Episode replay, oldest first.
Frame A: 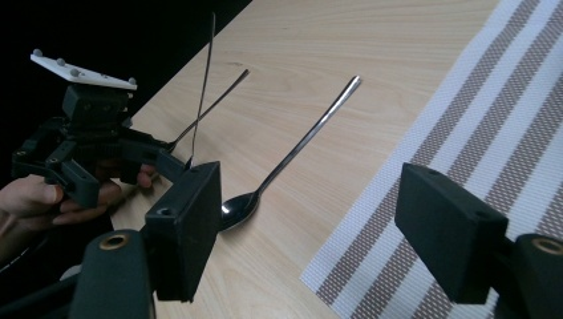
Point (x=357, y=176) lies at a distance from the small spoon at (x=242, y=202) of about 0.090 m.
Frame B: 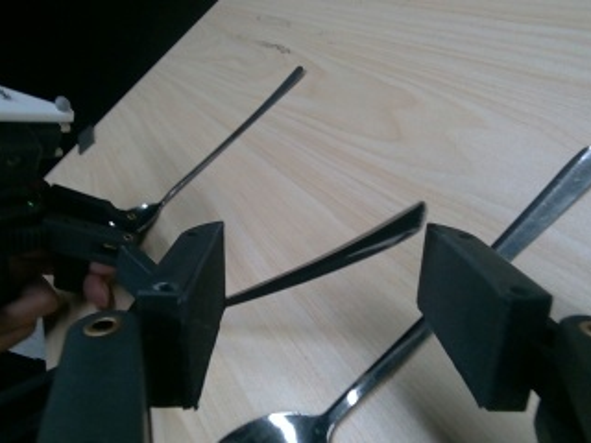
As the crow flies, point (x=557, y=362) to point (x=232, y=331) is 0.141 m.
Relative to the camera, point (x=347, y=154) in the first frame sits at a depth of 0.210 m.
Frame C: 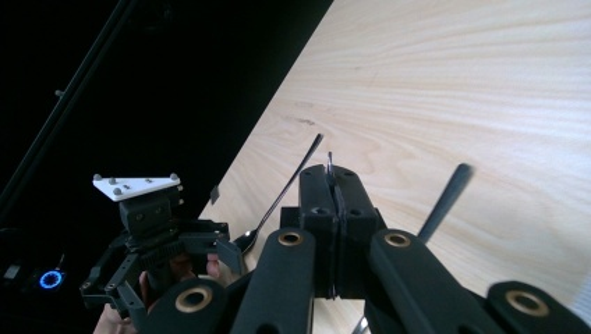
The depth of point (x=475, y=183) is 0.176 m.
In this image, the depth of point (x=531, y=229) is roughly 0.143 m.
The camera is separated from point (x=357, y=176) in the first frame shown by 0.194 m.
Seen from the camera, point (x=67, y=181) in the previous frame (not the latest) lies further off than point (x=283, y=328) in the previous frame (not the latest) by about 0.221 m.
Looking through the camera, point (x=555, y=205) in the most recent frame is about 0.141 m away.
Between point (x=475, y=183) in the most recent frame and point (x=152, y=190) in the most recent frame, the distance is 0.282 m.
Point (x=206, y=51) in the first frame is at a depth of 0.556 m.
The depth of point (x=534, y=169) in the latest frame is 0.155 m.
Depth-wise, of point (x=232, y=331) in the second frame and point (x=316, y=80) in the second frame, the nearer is point (x=232, y=331) in the second frame.
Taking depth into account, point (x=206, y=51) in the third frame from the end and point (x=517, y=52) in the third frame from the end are 0.494 m apart.
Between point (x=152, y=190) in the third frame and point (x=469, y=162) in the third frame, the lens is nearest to point (x=469, y=162) in the third frame.
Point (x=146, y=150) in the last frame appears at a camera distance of 1.043 m.
